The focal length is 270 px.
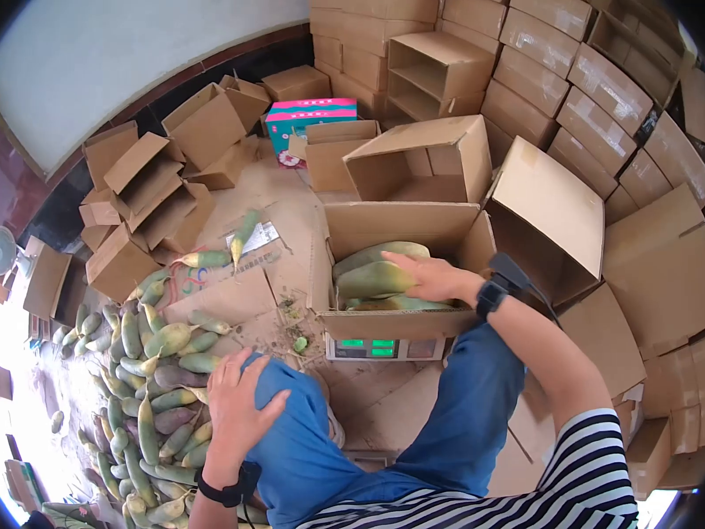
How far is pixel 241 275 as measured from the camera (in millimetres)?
853

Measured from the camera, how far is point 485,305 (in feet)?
1.080

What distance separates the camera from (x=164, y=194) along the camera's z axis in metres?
0.747

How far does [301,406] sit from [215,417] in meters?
0.131

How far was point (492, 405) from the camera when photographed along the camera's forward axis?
301 millimetres

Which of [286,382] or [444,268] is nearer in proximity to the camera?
[286,382]

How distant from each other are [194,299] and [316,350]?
17.74 inches

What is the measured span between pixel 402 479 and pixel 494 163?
2.864 feet

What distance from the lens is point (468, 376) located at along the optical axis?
336mm

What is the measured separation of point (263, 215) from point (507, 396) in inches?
37.76

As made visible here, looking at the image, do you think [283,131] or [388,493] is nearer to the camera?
[388,493]

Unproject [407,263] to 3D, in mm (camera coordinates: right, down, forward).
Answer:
(91, -2, 446)

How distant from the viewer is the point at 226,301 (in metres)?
0.828

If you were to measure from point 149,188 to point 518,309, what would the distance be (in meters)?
1.067

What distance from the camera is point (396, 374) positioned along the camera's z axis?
0.738 meters

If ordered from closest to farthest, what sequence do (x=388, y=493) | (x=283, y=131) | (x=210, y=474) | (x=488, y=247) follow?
(x=210, y=474) < (x=388, y=493) < (x=488, y=247) < (x=283, y=131)

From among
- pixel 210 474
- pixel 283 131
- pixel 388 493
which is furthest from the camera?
pixel 283 131

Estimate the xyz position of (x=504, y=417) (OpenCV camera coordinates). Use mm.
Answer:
(224, 222, 304)

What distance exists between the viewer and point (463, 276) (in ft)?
1.231

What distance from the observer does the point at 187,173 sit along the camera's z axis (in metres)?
0.960

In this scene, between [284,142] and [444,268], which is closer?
[444,268]

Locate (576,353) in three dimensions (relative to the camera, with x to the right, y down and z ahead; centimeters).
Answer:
(26.6, 10.3, 22.7)

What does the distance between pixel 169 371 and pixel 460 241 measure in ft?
2.880
